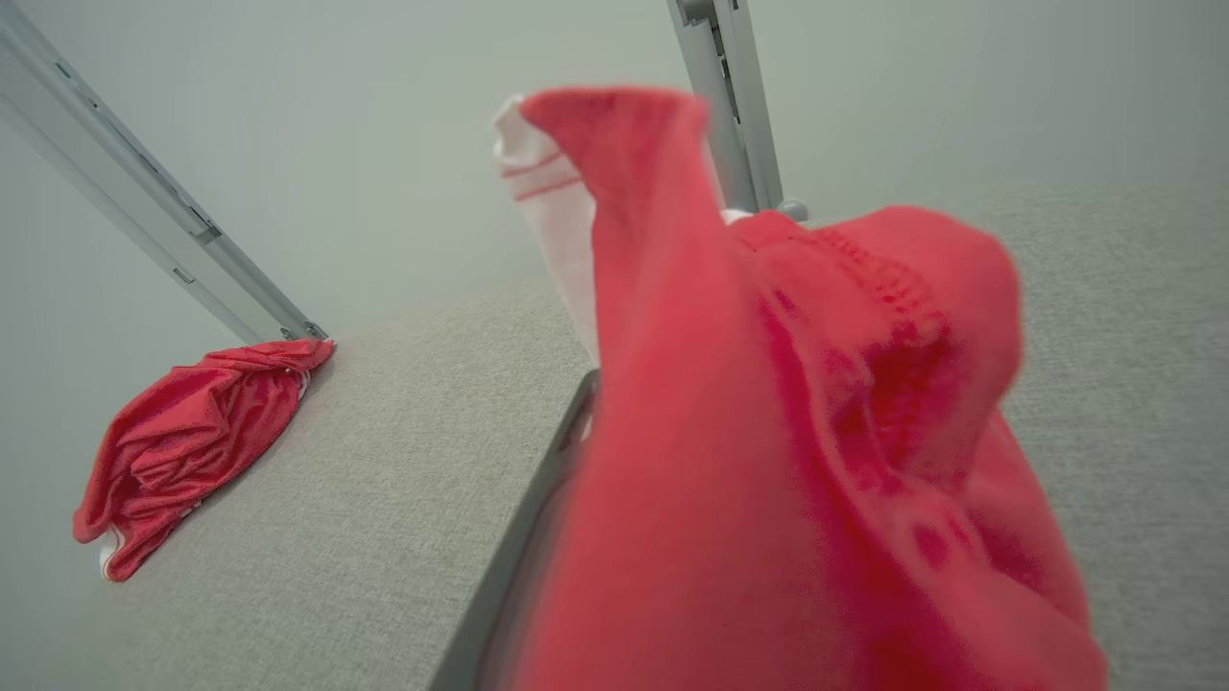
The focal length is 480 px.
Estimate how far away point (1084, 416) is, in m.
0.157
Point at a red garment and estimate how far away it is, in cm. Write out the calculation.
Location: (194, 430)
Opposite edges: (150, 386), (234, 477)
Size in the image = √((234 - 150)² + (477 - 386)²) = 124 px
Actual size ≈ 8.9 cm
Depth = focal length × actual size / size in the image = 480 × 8.9 / 124 = 34.5 cm
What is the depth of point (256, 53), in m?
0.662
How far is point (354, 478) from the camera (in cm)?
29.7
